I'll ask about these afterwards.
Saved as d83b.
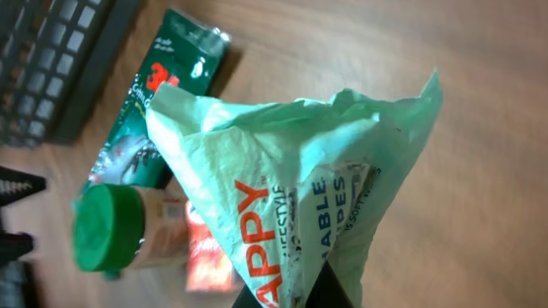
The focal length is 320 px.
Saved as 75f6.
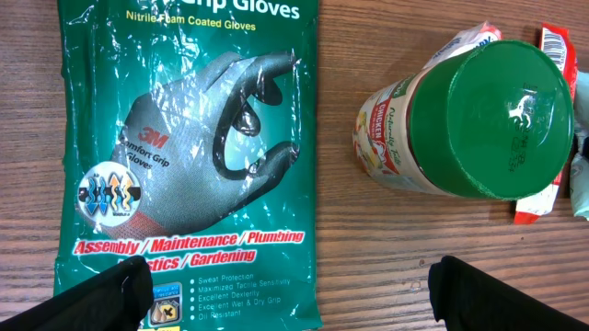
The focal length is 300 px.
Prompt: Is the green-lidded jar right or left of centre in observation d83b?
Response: left

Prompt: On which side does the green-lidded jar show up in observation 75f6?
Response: right

